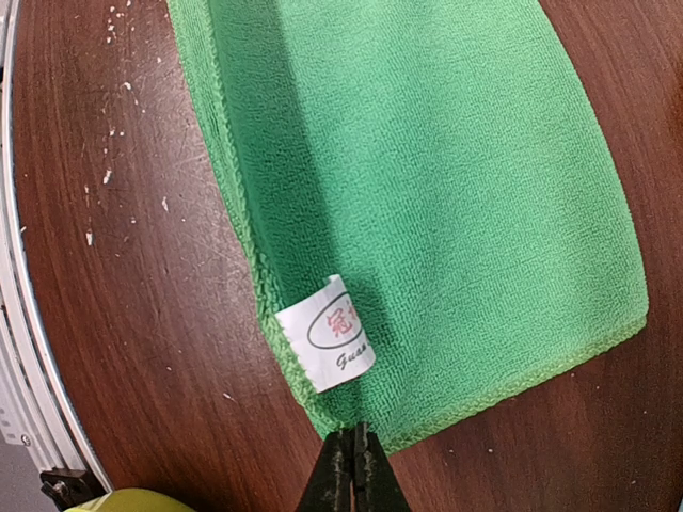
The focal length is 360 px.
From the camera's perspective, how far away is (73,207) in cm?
15.2

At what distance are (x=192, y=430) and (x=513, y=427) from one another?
0.483 feet

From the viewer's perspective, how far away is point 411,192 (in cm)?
12.6

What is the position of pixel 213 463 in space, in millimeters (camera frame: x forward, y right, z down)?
(150, -66, 104)

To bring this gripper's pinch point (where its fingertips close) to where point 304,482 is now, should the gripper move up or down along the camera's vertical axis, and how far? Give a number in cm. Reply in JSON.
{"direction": "down", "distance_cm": 5.2}

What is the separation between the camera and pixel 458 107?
0.405ft

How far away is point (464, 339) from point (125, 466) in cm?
20.0

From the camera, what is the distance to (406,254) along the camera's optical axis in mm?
126

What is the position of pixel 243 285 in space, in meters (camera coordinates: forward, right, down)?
(0.141, -0.041, 0.013)

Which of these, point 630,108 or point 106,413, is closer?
point 630,108

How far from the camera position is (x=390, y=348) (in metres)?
0.126

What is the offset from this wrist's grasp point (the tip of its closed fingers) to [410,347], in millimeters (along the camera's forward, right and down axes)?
(35, 21, -21)

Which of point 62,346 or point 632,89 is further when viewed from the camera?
point 62,346

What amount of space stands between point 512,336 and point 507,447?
0.175 ft

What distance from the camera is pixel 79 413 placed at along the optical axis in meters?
0.162

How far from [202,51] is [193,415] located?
6.50 inches

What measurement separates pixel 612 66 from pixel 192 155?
19.0cm

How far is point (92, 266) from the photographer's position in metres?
0.152

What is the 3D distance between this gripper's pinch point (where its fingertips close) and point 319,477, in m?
0.026

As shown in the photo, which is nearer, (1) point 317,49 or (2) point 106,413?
(1) point 317,49

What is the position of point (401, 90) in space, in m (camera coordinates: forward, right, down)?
(0.124, 0.020, -0.061)

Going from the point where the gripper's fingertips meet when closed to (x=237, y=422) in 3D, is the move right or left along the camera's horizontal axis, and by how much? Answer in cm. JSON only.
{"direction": "left", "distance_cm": 5.1}

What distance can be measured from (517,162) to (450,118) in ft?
0.098

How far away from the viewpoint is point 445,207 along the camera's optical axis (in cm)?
12.6

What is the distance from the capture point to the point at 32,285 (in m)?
0.161
